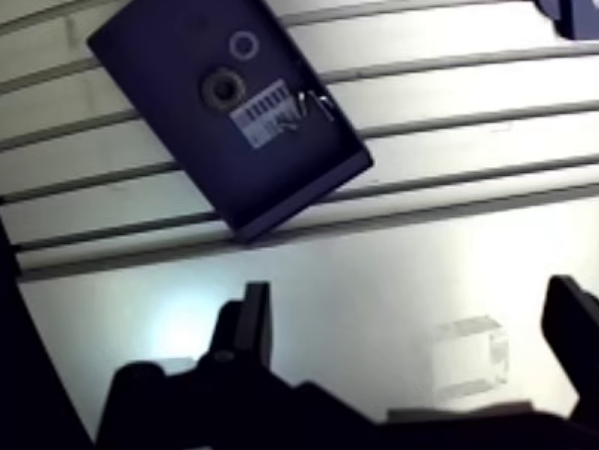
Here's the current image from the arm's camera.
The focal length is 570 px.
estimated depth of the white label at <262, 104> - 17 inches
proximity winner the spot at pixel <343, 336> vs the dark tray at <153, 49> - The dark tray at <153, 49>
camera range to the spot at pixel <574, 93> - 17 inches
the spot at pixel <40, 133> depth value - 18 inches
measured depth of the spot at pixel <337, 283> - 20 inches
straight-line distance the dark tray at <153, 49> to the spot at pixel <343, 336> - 12 inches
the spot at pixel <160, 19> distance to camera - 16 inches
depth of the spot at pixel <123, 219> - 19 inches
